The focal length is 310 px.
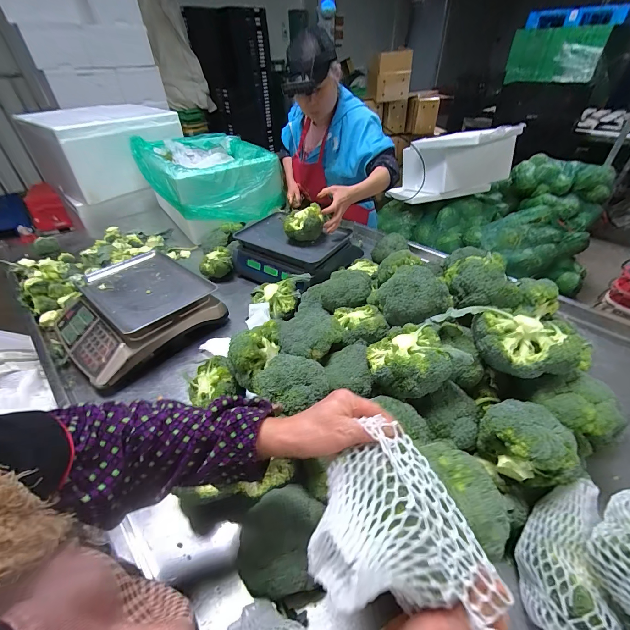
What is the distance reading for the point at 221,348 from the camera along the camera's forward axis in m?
0.780

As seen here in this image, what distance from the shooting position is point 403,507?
0.252 metres

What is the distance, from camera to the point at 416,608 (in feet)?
0.845

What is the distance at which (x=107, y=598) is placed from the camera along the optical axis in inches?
9.12

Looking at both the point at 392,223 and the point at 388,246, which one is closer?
the point at 388,246

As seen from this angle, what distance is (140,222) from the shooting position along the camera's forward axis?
4.684 ft

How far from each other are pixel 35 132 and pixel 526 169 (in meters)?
2.692

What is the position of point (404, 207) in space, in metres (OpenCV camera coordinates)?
(0.586, -0.706, 2.019)

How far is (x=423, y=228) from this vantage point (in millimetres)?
1924

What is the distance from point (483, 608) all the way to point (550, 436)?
23.5 cm

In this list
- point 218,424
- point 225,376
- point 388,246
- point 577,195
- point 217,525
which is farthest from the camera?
point 577,195

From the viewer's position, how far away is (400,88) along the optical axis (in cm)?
232.6

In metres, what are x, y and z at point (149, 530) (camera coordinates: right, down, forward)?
(-0.264, 0.344, 0.493)

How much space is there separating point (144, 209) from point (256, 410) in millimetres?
1408

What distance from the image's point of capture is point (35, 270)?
0.960 meters

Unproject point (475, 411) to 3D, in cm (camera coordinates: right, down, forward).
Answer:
(25.0, 15.1, 48.2)

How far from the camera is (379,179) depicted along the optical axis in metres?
0.986

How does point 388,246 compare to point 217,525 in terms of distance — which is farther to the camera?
point 388,246

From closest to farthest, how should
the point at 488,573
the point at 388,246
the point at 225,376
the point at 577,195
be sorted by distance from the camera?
the point at 488,573 → the point at 225,376 → the point at 388,246 → the point at 577,195

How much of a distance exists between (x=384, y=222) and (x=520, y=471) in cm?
181.9

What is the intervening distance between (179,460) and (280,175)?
1133mm

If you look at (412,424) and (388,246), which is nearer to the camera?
(412,424)

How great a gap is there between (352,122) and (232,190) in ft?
1.607
